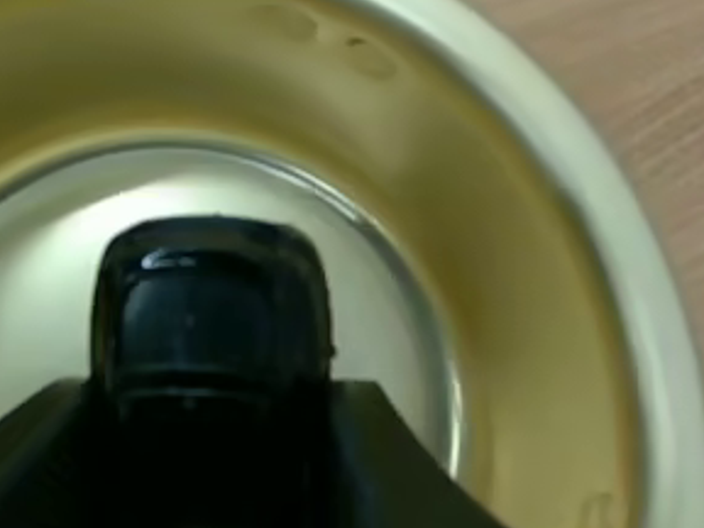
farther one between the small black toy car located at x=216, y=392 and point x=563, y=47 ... point x=563, y=47
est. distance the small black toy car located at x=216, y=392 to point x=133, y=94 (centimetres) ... 9
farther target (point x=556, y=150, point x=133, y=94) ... point x=133, y=94
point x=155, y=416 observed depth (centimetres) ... 11
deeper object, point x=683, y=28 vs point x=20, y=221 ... point x=683, y=28
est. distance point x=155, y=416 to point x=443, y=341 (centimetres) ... 10
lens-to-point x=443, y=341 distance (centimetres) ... 20
